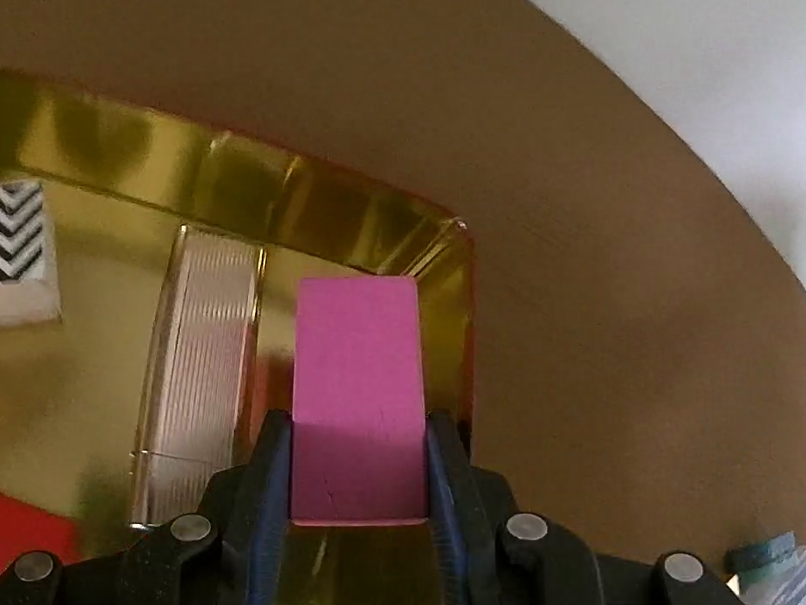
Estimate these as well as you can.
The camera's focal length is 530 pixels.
estimated width of the pink insert @ (356,384): 1.2 inches.
